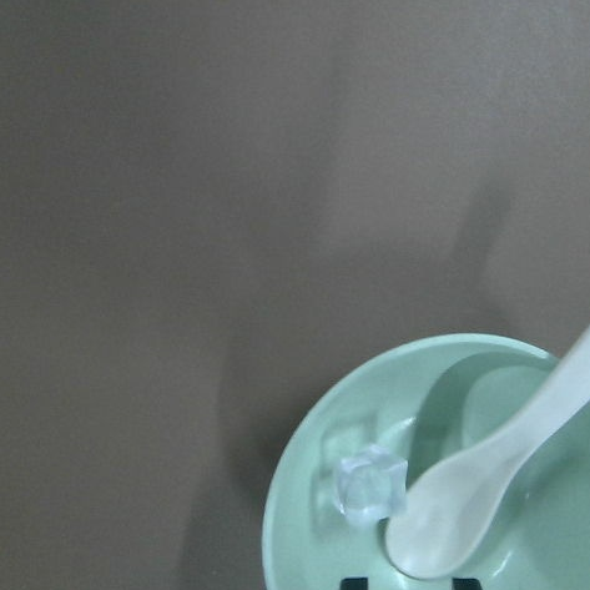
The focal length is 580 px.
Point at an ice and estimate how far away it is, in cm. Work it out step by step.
Pixel: (371, 478)
Endpoints: (334, 485), (404, 485)
Size in pixels = 404 - 334 = 70 px
True size ~ 2.9 cm
Depth = focal length * true size / size in pixels = 580 * 2.9 / 70 = 24.0 cm
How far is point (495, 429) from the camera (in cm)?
24.5
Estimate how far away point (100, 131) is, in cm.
22.6
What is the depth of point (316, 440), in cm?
21.6
